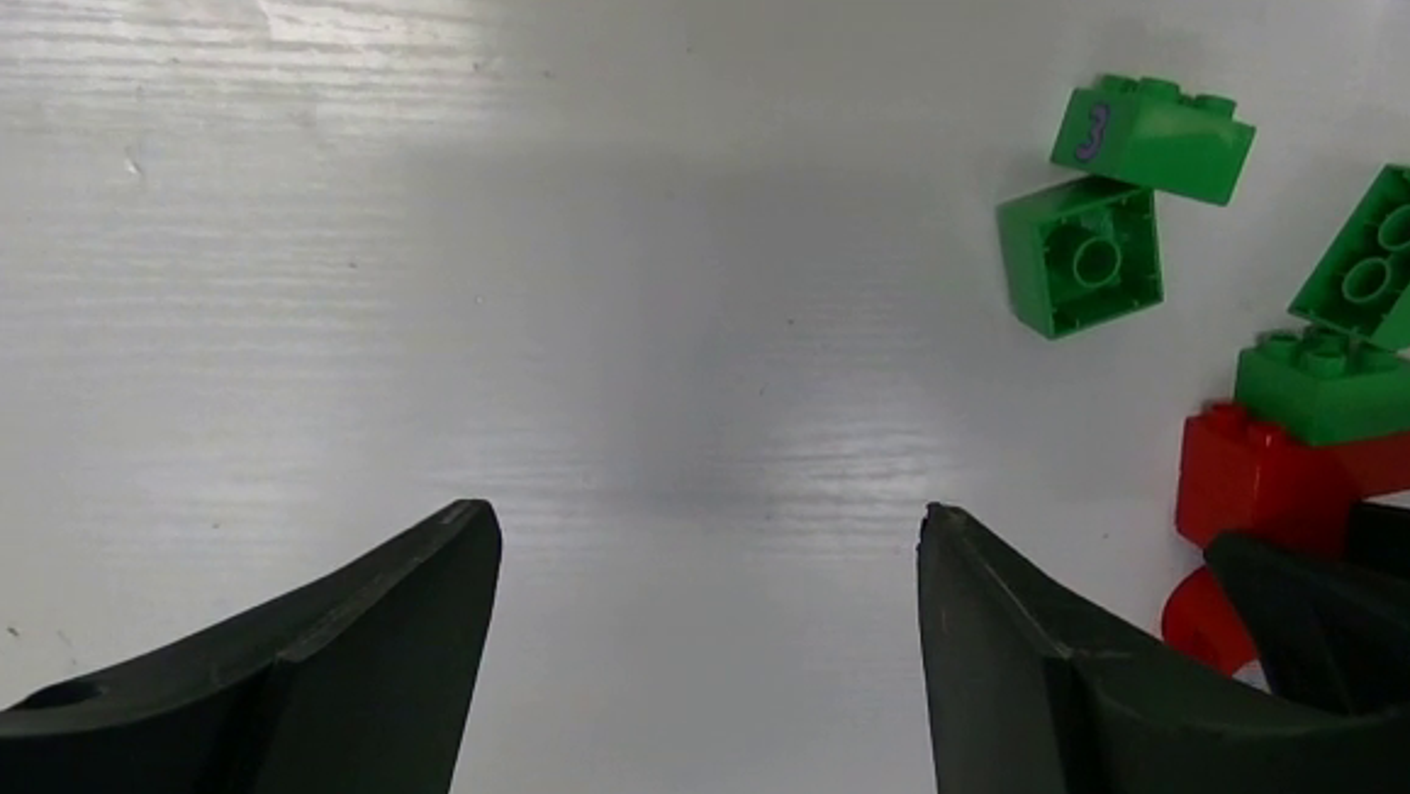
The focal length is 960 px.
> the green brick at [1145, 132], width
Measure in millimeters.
Approx. 24 millimeters.
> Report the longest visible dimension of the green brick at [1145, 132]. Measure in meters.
Approx. 0.042 meters.
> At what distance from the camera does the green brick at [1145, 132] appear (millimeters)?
Approx. 216 millimeters.
